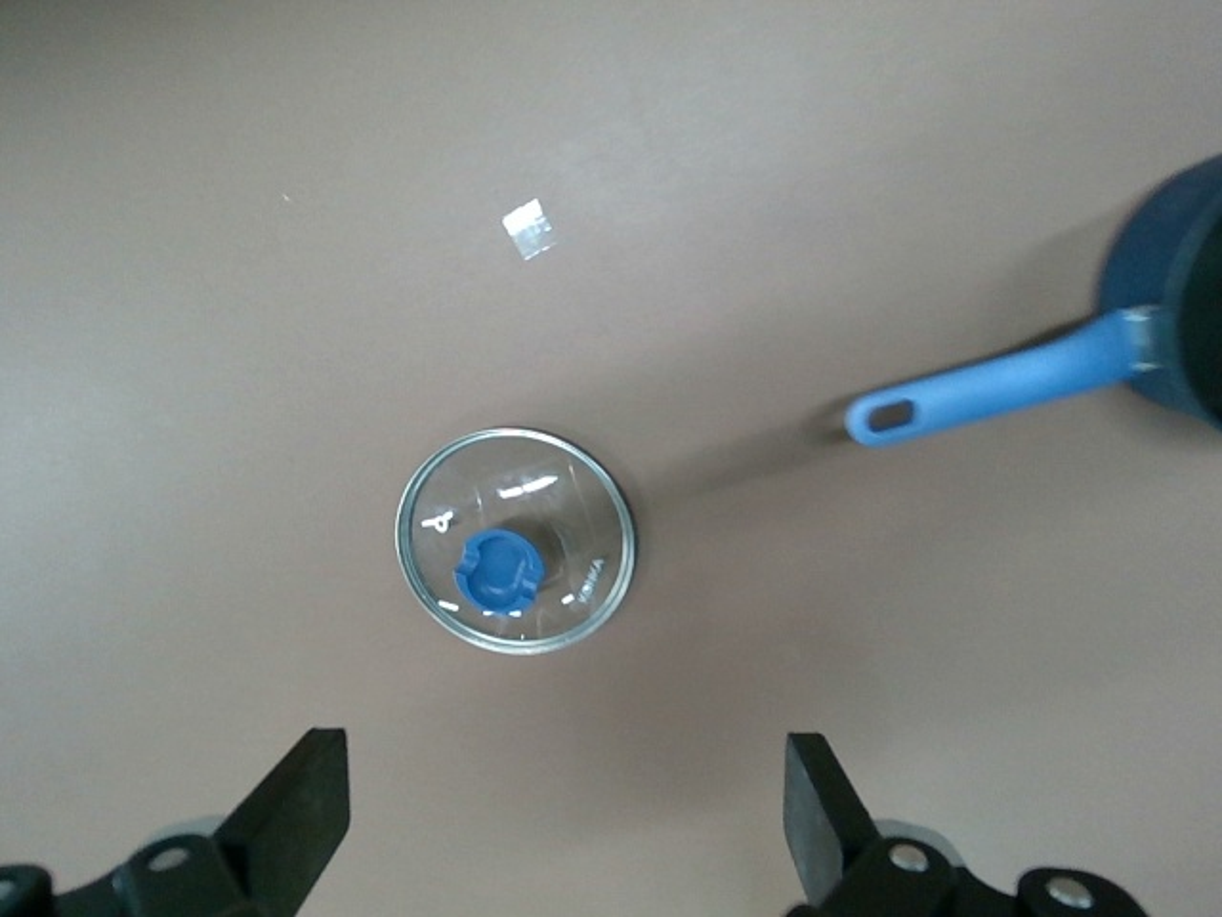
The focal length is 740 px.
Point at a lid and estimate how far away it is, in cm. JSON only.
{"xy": [512, 541], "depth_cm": 48.5}
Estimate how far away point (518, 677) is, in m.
0.56
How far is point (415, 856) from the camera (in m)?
0.62
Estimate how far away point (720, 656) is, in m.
0.55
